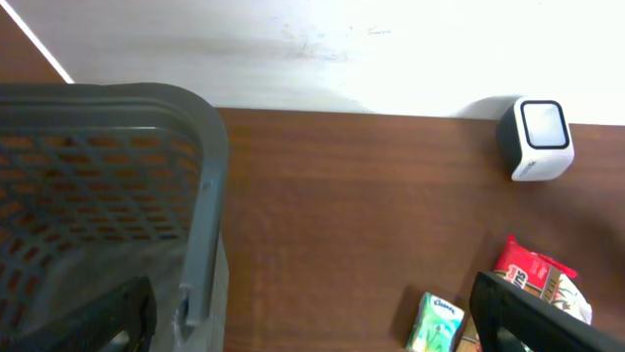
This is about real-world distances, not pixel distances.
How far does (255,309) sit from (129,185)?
227mm

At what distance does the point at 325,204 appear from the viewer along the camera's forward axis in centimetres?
51.8

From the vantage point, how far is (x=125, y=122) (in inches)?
9.97

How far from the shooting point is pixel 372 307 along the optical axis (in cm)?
43.7

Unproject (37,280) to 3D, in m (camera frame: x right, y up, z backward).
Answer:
(-0.341, -0.129, -0.396)

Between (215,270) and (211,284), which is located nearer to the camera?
(211,284)

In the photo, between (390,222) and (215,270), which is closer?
(215,270)

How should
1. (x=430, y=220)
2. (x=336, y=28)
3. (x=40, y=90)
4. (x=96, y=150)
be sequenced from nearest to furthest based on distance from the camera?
(x=40, y=90) < (x=96, y=150) < (x=336, y=28) < (x=430, y=220)

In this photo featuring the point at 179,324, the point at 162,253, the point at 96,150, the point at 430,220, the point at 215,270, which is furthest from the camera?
the point at 430,220

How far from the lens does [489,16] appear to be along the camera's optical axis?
17.80 inches

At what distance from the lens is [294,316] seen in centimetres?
42.8

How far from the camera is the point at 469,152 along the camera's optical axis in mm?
584

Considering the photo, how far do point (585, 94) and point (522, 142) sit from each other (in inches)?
7.18

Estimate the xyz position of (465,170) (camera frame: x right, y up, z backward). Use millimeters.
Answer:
(269, 10, -563)

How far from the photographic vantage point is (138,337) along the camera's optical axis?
3.43 inches

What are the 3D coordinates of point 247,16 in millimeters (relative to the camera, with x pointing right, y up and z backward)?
(-95, 232, -467)

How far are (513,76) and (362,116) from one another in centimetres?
26.5

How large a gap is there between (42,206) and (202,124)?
10.55 inches

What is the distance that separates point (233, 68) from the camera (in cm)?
54.9

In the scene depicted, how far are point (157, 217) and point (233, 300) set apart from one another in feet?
0.50

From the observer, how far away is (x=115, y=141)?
27.8 cm

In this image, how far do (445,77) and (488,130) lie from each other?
0.15m

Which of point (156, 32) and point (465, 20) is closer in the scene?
point (465, 20)
